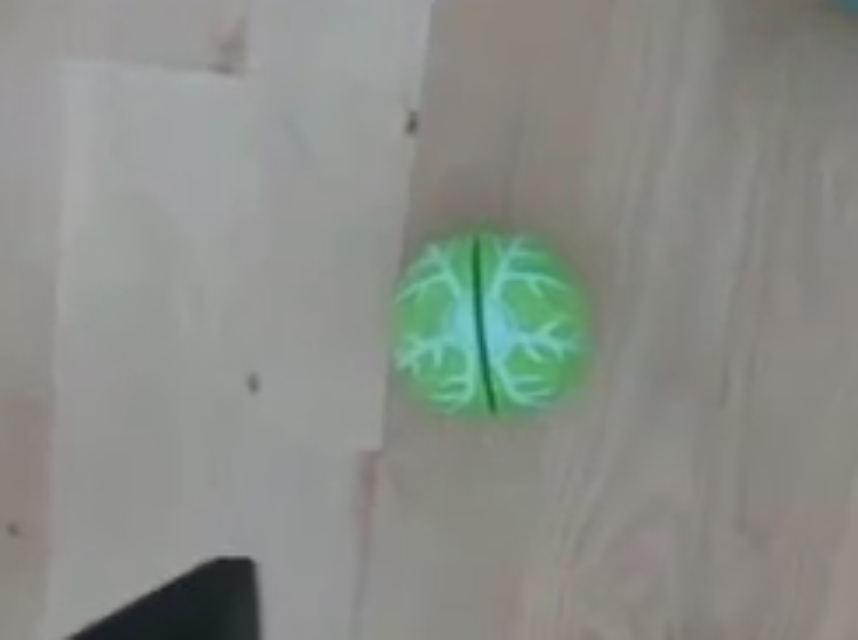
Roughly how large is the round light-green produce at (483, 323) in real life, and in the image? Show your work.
Real span ≈ 4.7 cm
Opposite edges: (397, 323), (586, 323)
Apparent span = 586 - 397 = 189 px
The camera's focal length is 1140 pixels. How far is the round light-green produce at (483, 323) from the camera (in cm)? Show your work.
Distance = focal length * real span / apparent span = 1140 * 4.7 / 189 = 28.3 cm
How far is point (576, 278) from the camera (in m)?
0.31
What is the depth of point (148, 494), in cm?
32.4
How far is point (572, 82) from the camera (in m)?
0.30
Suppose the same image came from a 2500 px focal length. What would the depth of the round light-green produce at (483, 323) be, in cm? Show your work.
Distance = focal length * real span / apparent span = 2500 * 4.7 / 189 = 62.2 cm
